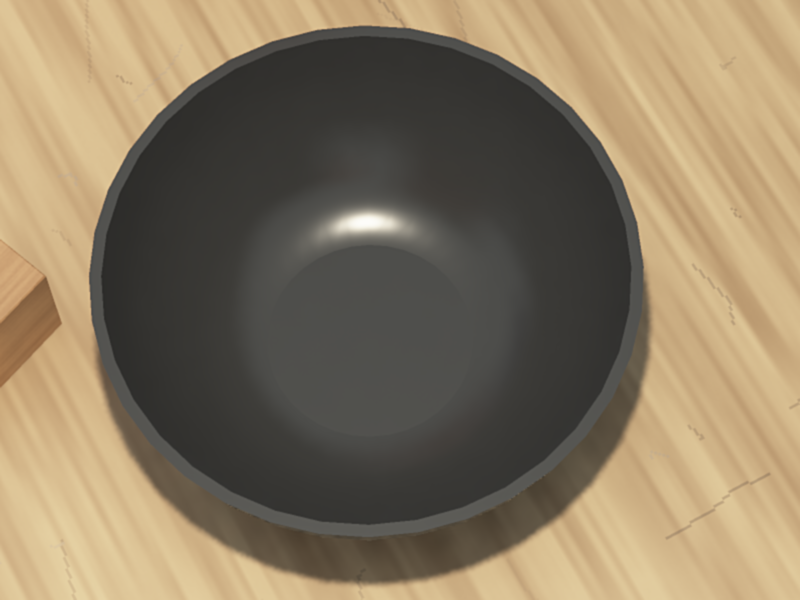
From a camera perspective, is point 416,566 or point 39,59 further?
point 39,59

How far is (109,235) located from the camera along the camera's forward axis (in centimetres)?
66.5

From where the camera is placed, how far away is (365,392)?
2.278 ft

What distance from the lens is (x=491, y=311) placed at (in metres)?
0.702

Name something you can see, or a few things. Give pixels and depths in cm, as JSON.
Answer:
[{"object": "bowl", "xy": [366, 282], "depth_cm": 70.6}]

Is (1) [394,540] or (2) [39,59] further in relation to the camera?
(2) [39,59]

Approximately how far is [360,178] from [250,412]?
2.72 inches

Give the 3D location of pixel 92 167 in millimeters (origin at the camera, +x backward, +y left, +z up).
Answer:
(-724, 82, 35)

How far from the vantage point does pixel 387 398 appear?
694mm

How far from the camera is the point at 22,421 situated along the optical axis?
69.7cm

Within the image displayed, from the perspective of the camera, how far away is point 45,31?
0.740 metres

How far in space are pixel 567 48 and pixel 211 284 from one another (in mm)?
119

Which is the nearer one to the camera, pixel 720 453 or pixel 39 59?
pixel 720 453

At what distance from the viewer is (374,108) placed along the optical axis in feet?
2.300

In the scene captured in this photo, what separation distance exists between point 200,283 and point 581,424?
0.373 feet

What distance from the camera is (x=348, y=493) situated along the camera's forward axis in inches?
26.60

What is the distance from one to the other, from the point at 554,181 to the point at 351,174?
56 mm

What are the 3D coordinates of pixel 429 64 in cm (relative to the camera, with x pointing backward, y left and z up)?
(-68.8, -0.7, 6.0)
